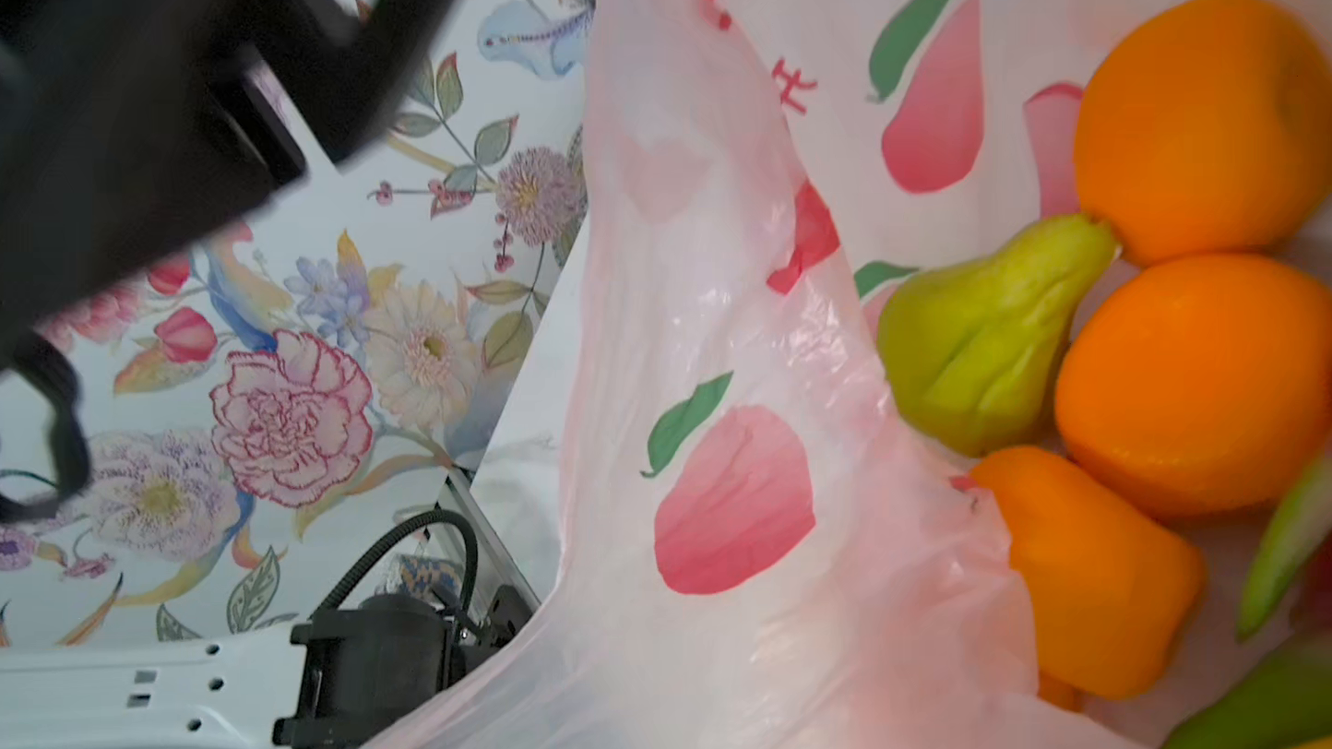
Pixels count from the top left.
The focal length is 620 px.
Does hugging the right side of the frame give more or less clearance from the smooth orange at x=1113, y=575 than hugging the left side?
Less
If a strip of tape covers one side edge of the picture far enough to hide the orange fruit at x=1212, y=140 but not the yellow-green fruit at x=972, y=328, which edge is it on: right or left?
Right
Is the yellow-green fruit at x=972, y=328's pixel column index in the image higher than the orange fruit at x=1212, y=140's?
No
